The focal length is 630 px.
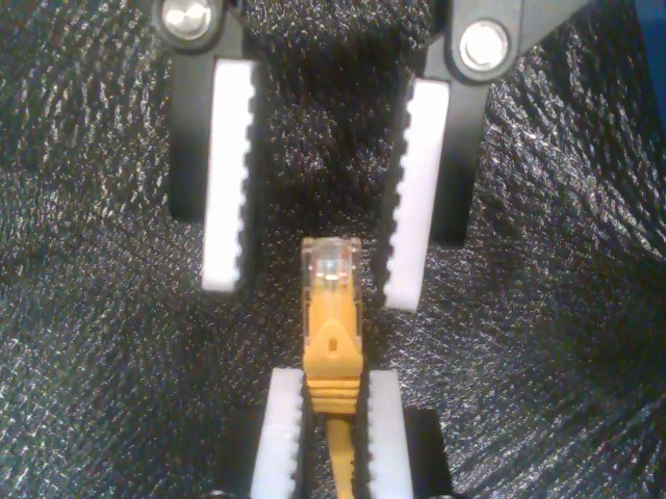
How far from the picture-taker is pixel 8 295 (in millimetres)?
417

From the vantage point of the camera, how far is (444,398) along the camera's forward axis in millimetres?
410

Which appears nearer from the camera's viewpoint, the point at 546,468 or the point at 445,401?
the point at 546,468

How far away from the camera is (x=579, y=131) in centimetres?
43.0

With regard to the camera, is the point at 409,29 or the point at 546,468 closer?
the point at 546,468

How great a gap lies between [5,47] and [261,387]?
0.286m

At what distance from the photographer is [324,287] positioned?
4.91 inches

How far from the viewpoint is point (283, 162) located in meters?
0.423

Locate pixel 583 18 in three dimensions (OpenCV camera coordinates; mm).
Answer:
(166, -157, 438)

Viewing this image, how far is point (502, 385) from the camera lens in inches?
16.17

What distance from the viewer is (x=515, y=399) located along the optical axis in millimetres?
410

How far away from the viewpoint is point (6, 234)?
420mm

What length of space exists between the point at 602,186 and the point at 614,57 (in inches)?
3.58

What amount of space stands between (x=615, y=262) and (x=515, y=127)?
0.111 metres

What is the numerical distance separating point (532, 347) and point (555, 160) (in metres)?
0.126

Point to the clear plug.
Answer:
[331, 266]

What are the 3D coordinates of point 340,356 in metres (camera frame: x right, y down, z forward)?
(0.000, 0.021, 0.124)
